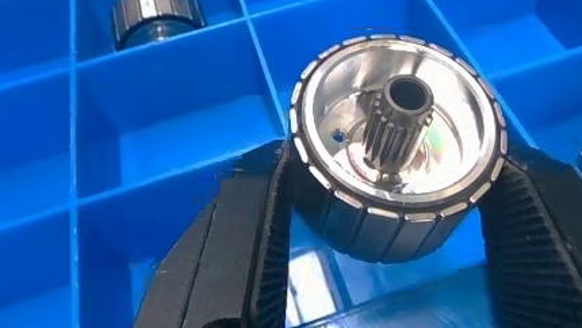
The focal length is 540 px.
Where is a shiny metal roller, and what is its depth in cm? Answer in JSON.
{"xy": [399, 129], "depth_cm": 8.1}
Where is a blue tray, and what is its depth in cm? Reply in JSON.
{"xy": [6, 243], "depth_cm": 12.6}
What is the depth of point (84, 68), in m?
0.159
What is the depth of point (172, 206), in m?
0.136
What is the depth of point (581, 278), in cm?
6.3
